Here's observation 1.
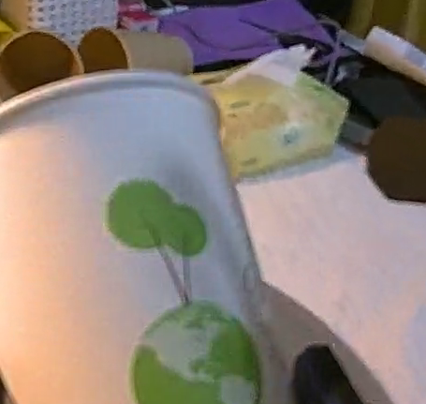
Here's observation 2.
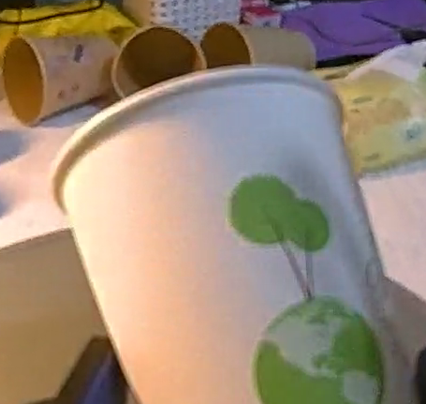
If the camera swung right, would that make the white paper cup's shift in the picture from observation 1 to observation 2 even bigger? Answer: no
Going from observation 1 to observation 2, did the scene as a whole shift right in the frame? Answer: yes
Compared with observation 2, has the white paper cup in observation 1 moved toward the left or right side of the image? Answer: left
